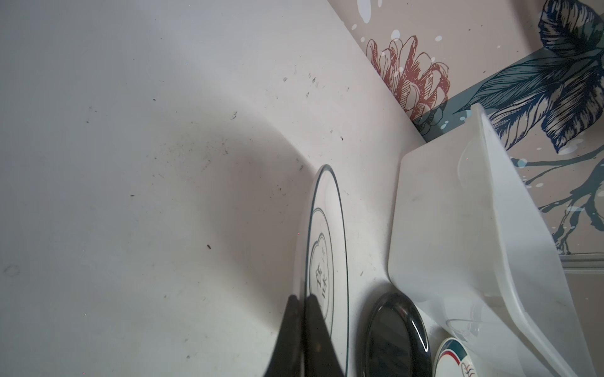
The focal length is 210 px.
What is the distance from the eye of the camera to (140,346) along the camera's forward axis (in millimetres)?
142

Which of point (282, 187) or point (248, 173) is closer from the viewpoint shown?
point (248, 173)

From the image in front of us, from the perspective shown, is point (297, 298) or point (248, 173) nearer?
point (297, 298)

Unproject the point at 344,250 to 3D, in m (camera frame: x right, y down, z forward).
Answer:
(0.056, 0.080, 0.274)

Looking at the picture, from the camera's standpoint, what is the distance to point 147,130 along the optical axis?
0.179m

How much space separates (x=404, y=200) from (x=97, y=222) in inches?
14.85

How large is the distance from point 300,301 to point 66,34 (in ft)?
0.812

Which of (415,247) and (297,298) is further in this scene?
(415,247)

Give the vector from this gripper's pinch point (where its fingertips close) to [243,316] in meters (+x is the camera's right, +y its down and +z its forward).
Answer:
(-0.049, 0.057, 0.090)

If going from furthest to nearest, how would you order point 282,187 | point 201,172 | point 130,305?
point 282,187 → point 201,172 → point 130,305

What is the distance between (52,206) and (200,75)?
157 millimetres

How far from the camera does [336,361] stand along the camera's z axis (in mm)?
61

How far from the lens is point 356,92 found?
41.4 centimetres

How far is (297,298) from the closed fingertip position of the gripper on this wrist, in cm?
0.7

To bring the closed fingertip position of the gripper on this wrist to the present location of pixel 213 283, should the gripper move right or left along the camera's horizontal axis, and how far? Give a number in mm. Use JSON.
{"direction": "left", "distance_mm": 72}

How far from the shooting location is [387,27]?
0.449 meters

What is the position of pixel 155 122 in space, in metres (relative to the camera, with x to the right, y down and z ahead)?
(-0.126, -0.050, 0.184)

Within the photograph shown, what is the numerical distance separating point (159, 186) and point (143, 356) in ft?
0.366

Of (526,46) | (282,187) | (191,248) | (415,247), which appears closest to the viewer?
(191,248)

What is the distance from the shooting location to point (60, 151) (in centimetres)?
14.3

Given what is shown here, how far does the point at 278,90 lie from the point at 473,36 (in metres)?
0.416

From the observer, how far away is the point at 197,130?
0.671 feet

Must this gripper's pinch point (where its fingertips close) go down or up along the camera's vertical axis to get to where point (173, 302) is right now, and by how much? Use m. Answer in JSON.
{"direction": "down", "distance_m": 0.032}

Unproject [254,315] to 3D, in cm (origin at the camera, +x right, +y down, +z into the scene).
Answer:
(-4.1, 11.0, 19.0)

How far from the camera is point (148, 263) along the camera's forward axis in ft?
0.512

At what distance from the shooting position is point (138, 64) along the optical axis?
0.188 metres

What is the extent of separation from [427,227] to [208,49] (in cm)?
34.4
